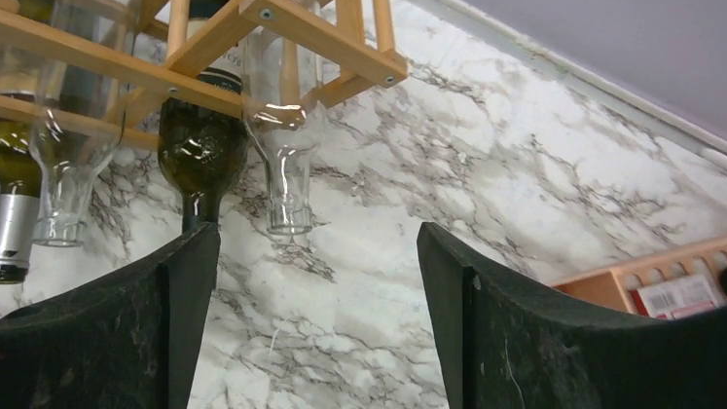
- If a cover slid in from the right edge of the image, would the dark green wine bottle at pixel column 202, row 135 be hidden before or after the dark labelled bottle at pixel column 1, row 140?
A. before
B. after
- A
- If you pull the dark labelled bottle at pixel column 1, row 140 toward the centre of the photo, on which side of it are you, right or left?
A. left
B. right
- B
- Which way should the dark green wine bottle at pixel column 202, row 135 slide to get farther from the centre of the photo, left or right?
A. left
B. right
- A
